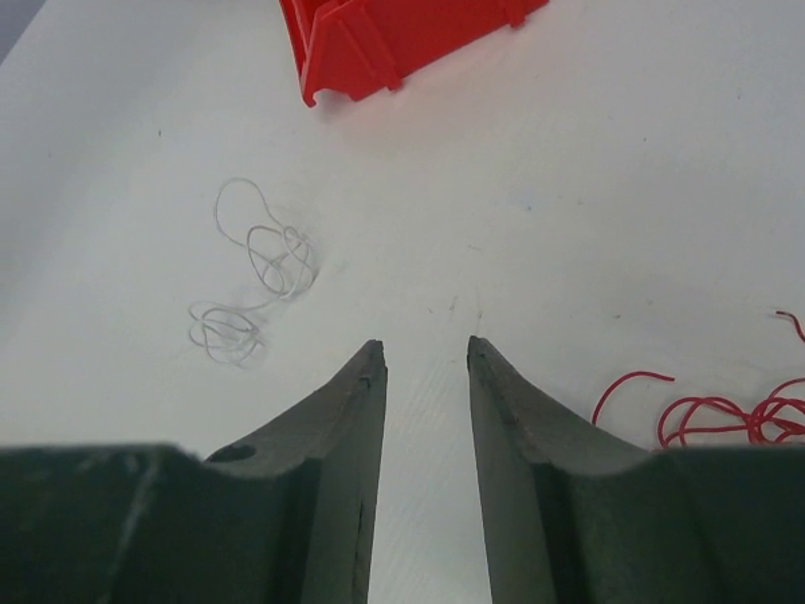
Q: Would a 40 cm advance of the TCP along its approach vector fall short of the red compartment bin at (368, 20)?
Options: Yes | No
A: No
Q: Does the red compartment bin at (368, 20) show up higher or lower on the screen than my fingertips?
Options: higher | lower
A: higher
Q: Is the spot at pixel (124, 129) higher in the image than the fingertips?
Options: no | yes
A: yes
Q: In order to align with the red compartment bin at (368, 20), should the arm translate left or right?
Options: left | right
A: left
